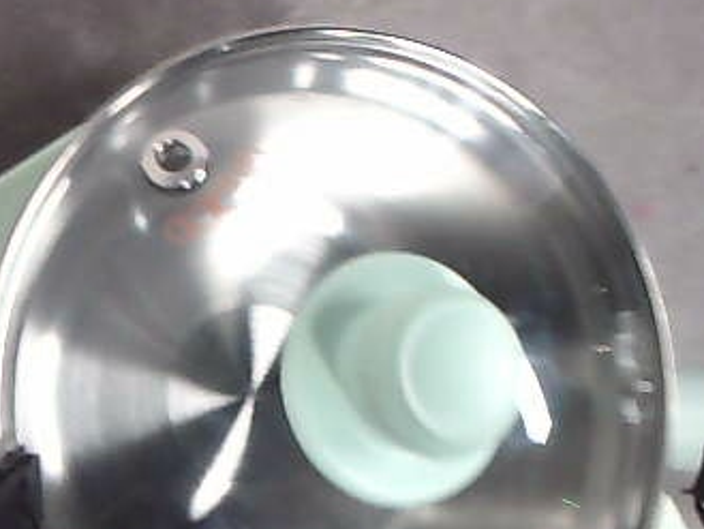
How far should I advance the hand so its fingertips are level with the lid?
~2.2 inches
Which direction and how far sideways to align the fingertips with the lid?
Left by 0.4 inches
